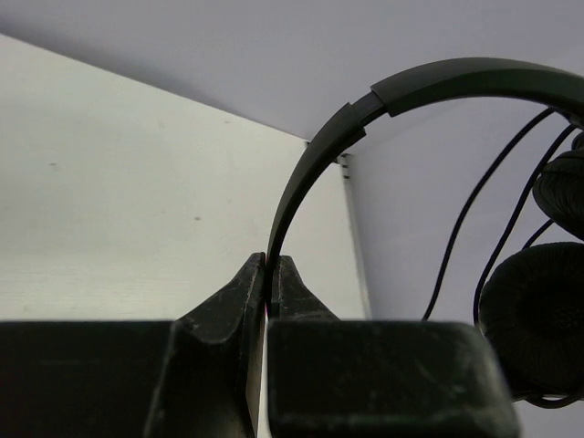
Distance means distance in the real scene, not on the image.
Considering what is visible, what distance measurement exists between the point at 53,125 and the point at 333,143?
0.49 m

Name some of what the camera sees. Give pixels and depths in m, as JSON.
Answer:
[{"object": "thin headband", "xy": [315, 160], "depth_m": 0.107}, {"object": "padded earcups", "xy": [538, 319], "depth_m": 0.158}]

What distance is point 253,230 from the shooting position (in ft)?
2.09

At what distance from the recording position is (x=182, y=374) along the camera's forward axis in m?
0.04

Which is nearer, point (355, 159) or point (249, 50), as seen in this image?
point (249, 50)

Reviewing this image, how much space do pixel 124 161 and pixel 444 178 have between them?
61.3 centimetres

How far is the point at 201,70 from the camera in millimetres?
568

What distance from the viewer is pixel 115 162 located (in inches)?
19.92

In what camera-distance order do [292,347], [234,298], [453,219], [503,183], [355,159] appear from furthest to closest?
[355,159] → [453,219] → [503,183] → [234,298] → [292,347]

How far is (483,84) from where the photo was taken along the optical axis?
0.309 ft

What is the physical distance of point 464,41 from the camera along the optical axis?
564 millimetres

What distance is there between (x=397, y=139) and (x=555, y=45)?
1.069 feet

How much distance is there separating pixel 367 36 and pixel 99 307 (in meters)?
0.53

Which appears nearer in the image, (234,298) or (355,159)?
(234,298)

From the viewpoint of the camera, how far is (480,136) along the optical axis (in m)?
0.70

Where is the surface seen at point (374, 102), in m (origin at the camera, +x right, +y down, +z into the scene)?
(0.025, -0.034, 0.100)

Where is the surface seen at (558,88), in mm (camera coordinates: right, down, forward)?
(74, -36, 96)

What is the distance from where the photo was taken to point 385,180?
853 millimetres
